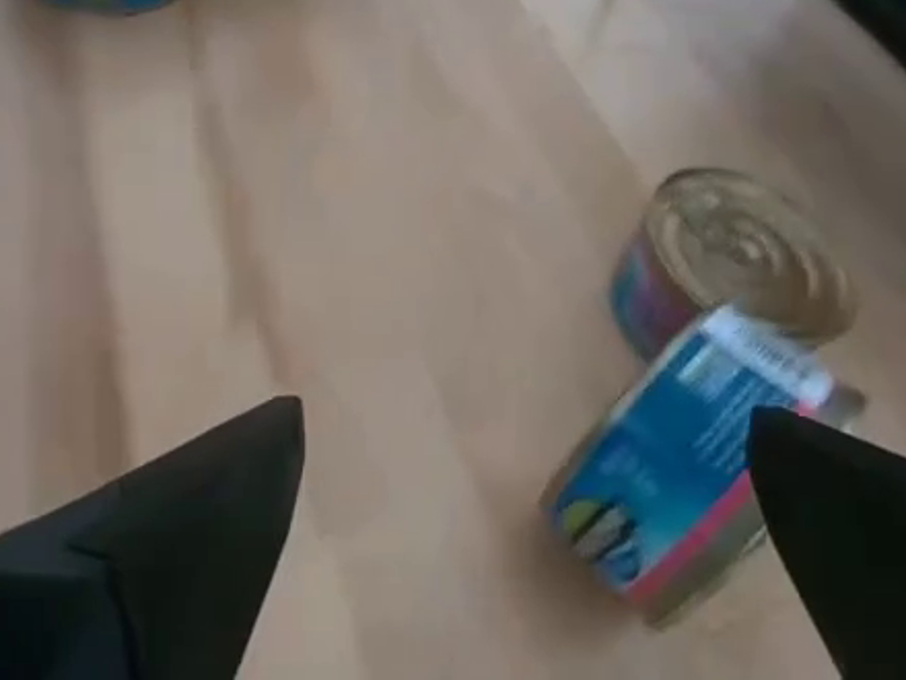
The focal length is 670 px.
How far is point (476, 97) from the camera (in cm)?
33.2
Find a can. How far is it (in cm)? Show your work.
Location: (727, 246)
Opposite edges: (619, 268), (828, 250)
Apparent span = sqrt((828 - 619)^2 + (268 - 250)^2) = 210 px
True span: about 8.3 cm
Distance from the camera = focal length * true span / apparent span = 670 * 8.3 / 210 = 26.5 cm
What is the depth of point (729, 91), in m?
0.407
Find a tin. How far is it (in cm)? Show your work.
Location: (649, 503)
Opposite edges: (599, 573), (800, 346)
Apparent span = sqrt((800 - 599)^2 + (573 - 346)^2) = 303 px
True span: about 7.8 cm
Distance from the camera = focal length * true span / apparent span = 670 * 7.8 / 303 = 17.2 cm
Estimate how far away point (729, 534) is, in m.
0.156
